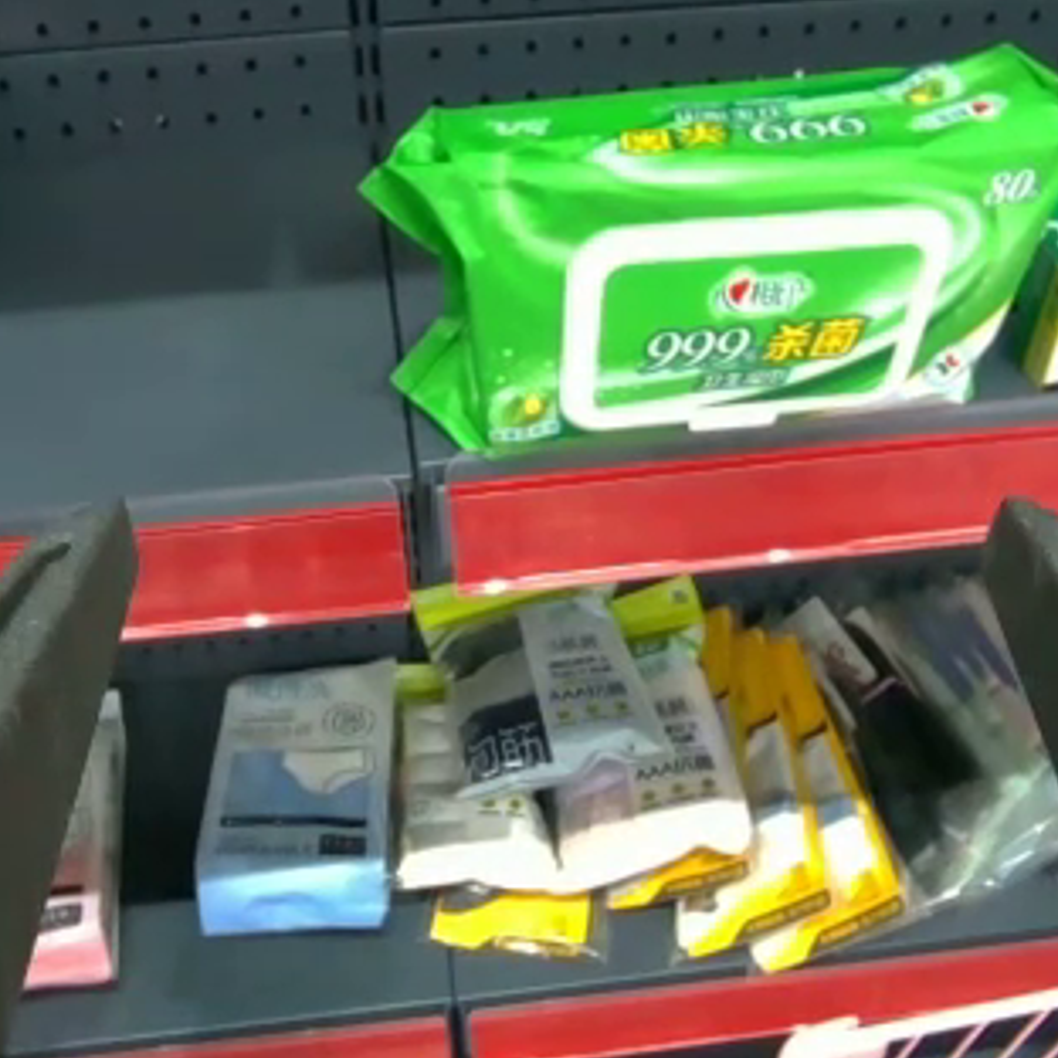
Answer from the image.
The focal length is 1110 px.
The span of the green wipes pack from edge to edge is eleven centimetres.
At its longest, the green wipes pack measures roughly nineteen centimetres.
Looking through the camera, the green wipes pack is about thirty-two centimetres away.
